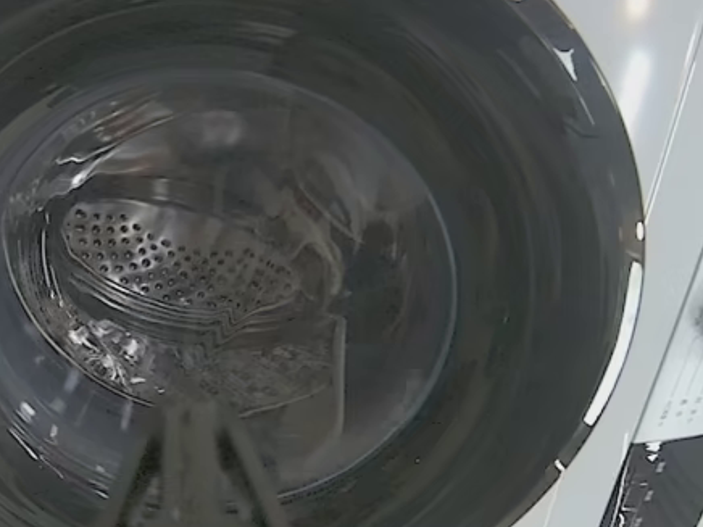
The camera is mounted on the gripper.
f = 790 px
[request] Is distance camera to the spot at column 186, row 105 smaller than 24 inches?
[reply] Yep.
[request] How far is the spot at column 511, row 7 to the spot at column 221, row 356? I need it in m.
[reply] 0.276
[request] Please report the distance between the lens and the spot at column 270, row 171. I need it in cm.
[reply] 44.8
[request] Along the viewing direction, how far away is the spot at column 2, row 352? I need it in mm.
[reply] 461
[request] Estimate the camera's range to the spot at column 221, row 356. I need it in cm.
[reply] 51.7
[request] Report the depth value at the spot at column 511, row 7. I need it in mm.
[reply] 379
